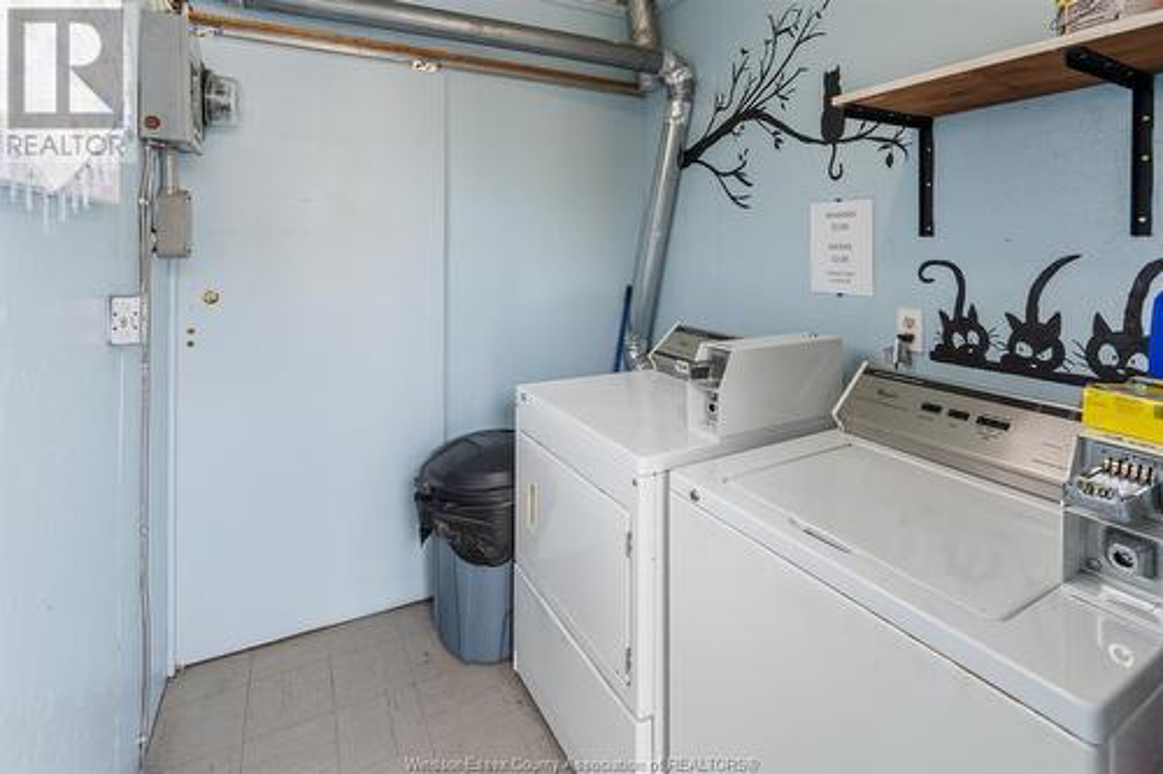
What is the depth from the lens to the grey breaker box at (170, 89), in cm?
176.3
